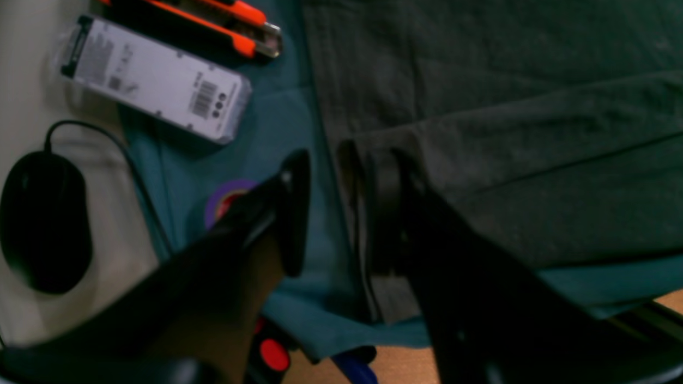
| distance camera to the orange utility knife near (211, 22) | 202 mm |
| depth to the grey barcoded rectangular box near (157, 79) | 201 mm |
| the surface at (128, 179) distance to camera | 234 mm |
